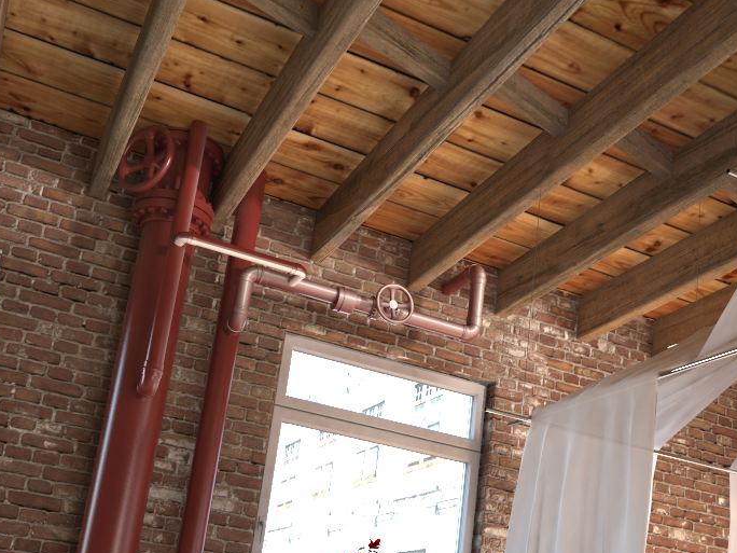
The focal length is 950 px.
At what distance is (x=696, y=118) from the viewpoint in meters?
4.22

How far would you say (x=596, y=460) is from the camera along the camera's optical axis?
338cm

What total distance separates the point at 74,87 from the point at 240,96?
766mm

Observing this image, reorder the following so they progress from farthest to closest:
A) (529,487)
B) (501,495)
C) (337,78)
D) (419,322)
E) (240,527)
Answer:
(501,495) → (419,322) → (240,527) → (337,78) → (529,487)

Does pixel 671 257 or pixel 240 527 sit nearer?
pixel 240 527

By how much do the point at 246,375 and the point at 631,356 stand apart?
8.29 ft

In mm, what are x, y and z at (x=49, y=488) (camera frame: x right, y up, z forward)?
(-1443, -956, 4229)

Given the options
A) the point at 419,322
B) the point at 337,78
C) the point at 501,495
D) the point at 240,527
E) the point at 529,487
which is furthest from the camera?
the point at 501,495

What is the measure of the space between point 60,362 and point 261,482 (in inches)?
43.9

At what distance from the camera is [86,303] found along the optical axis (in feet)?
15.0

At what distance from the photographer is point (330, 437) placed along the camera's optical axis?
499 cm

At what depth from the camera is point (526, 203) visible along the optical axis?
4.45 metres

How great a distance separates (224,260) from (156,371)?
979 millimetres

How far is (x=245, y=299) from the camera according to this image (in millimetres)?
4504

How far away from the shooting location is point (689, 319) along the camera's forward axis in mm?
5772

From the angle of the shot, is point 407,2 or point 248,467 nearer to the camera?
point 407,2

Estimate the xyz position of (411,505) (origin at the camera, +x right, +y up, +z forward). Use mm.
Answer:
(235, -1238, 5061)

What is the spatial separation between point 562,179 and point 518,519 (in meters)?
1.51

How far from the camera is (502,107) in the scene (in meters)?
4.29

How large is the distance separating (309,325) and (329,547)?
3.84 ft

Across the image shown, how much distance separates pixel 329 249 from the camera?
504 centimetres

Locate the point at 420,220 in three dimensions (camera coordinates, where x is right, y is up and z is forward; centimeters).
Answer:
(28, 30, 524)

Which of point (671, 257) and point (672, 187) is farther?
point (671, 257)
